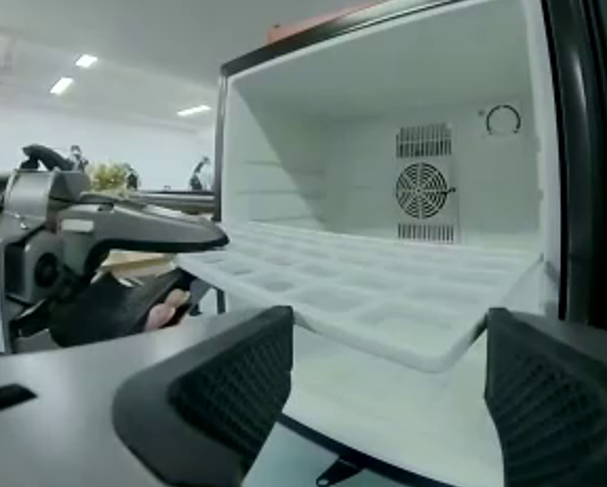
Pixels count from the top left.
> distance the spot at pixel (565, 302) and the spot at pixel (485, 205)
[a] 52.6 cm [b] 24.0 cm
b
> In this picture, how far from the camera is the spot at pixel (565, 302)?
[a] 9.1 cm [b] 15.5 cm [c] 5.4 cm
b
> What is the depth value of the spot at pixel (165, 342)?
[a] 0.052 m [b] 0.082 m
b
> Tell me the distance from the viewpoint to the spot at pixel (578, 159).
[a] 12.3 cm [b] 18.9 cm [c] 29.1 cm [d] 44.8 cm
a
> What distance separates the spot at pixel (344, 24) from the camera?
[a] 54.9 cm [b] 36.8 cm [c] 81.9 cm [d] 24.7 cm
d
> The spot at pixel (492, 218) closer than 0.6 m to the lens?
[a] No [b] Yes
b
